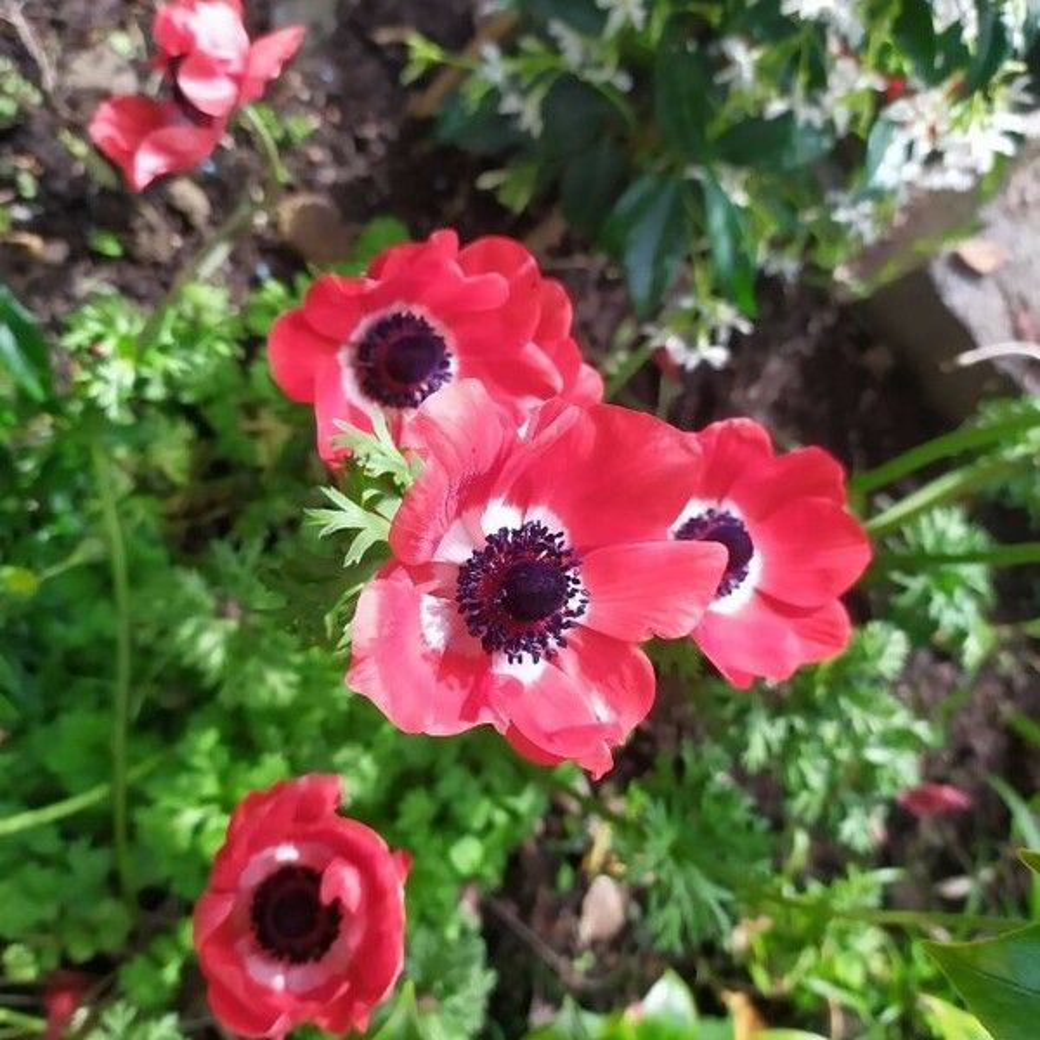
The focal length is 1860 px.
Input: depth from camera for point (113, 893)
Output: 19.5 inches
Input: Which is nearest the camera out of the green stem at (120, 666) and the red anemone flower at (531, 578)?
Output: The red anemone flower
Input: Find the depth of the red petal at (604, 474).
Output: 13.9 inches
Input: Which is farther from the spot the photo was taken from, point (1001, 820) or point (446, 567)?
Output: Point (1001, 820)
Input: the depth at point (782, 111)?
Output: 21.0 inches
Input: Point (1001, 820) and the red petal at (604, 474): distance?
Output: 12.8 inches
